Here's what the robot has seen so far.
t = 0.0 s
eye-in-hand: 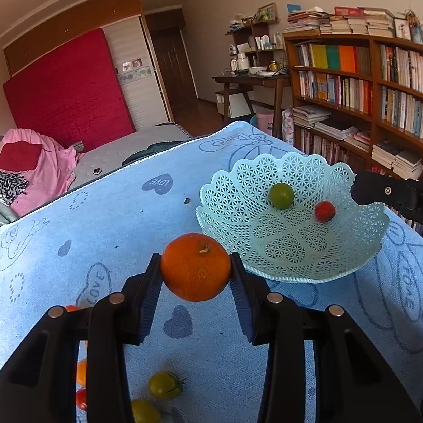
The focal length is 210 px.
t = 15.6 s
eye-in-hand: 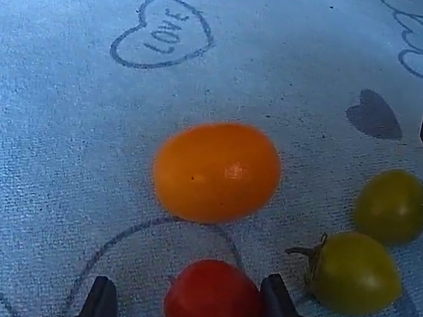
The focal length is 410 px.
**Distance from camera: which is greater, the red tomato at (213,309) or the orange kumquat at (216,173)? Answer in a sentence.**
The more distant is the orange kumquat.

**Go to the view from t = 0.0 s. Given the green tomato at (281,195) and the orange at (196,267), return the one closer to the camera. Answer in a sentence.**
The orange is closer to the camera.

